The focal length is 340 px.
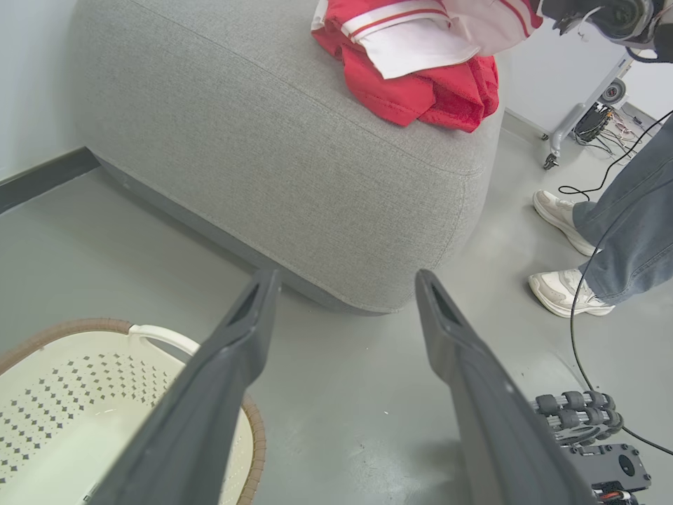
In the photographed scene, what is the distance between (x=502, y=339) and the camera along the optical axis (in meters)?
0.65

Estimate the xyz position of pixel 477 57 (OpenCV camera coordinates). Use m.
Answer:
(0.152, -0.209, 0.361)

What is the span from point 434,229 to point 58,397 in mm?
420

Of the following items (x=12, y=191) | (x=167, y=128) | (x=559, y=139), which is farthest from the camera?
(x=559, y=139)

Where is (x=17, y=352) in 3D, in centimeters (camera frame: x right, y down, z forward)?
(-25.9, 8.1, 26.3)

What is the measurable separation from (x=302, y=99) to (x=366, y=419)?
438mm

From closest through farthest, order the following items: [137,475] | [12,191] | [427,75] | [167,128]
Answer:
[137,475] → [427,75] → [167,128] → [12,191]

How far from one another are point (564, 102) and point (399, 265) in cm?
148.0

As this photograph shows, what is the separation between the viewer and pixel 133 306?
0.47 metres

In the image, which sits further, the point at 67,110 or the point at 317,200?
the point at 67,110

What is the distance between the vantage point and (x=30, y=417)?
0.30m

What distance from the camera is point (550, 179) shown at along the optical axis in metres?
1.32

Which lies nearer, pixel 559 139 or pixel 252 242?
pixel 252 242

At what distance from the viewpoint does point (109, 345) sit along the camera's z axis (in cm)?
31.8

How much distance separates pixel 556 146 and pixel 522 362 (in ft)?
3.76

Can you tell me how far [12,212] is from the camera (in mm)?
493

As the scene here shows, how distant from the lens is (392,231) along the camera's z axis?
377 millimetres

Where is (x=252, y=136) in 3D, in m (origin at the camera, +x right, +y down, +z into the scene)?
(-0.091, -0.125, 0.372)

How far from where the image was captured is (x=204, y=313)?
50.5cm

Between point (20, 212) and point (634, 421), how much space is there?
115.6cm

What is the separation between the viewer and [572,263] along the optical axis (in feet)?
3.08

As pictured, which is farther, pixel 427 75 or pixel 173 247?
pixel 173 247

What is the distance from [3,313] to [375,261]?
0.47 metres
